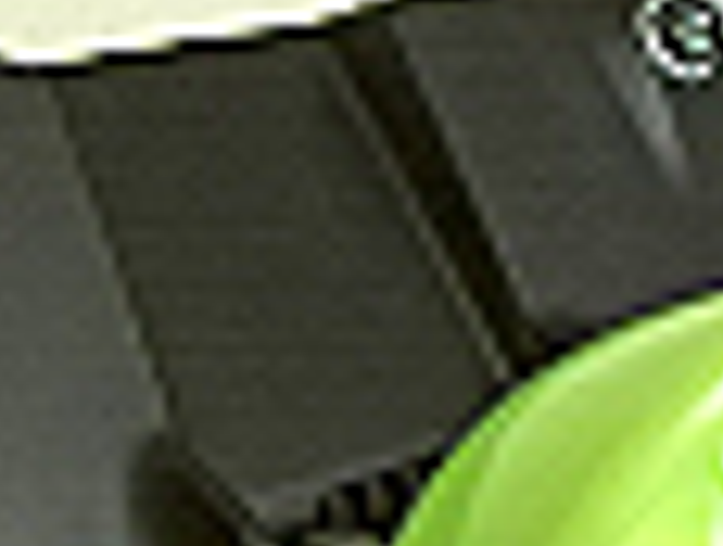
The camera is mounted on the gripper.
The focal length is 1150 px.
1. Would you say the spot at (x=539, y=260) lies more than 1 meter from where the camera is?
[A] Yes
[B] No
B
2. What is the depth value of the spot at (x=44, y=438)?
[A] 0.65 meters
[B] 0.44 meters
B
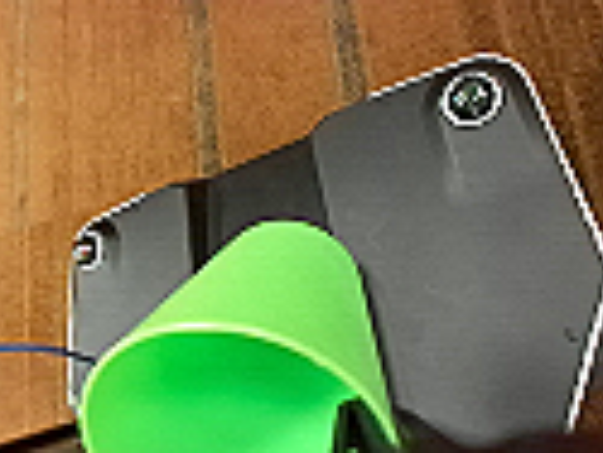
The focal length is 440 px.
3. Would you say the spot at (x=262, y=146) lies more than 0.4 meters from where the camera is?
[A] No
[B] Yes
B
4. What is the depth value of the spot at (x=151, y=195)?
[A] 0.97 meters
[B] 0.61 meters
B
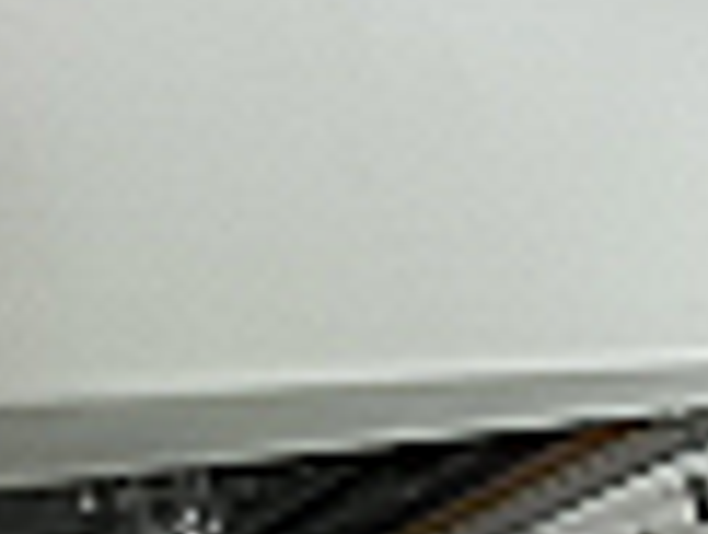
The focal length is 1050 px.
5. Would you say the spot at (x=307, y=29) lies more than 0.17 meters from where the camera is?
[A] No
[B] Yes
B
6. What is the depth value of the spot at (x=446, y=493)?
[A] 0.75 meters
[B] 1.58 meters
A
